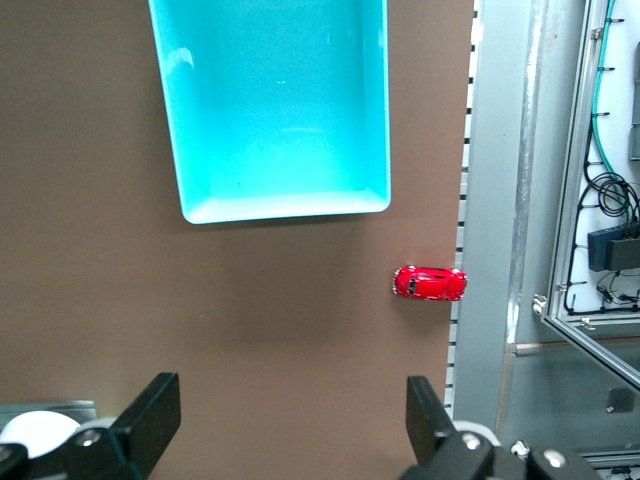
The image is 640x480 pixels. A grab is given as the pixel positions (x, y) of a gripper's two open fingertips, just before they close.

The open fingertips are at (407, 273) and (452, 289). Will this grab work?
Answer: No

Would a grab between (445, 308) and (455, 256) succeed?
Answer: Yes

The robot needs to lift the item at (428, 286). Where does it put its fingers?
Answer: [[424, 258], [435, 304]]

